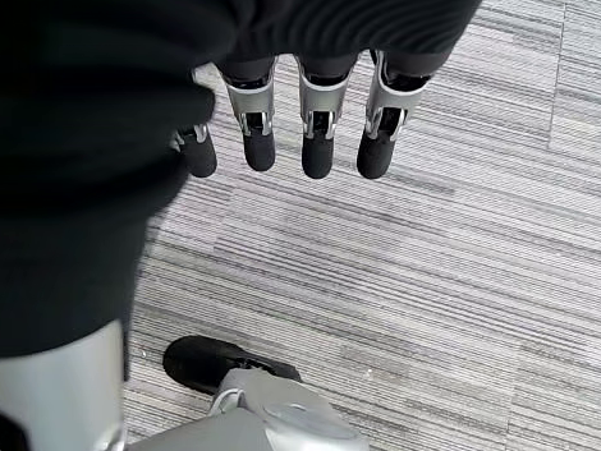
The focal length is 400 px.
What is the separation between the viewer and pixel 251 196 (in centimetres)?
61.9

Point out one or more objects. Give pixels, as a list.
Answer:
- striped floor [513, 294]

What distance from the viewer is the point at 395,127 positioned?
0.538 feet

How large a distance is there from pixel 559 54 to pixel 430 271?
45.1 cm

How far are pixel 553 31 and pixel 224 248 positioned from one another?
26.50 inches

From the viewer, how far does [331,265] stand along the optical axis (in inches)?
23.28

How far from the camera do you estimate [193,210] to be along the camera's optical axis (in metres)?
0.611

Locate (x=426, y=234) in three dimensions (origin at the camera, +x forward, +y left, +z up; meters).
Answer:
(0.607, -0.188, -0.013)

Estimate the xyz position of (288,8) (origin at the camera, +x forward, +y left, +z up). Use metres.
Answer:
(0.072, 0.002, 0.038)

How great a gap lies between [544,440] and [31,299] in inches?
25.70

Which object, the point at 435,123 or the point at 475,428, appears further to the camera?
the point at 435,123

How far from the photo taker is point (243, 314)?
1.865 feet

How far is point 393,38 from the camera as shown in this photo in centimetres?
8.5

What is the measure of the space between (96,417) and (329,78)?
12.4 centimetres

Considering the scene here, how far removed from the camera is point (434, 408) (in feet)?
1.770

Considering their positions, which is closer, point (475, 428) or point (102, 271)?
point (102, 271)

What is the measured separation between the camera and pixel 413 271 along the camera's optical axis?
0.591 m
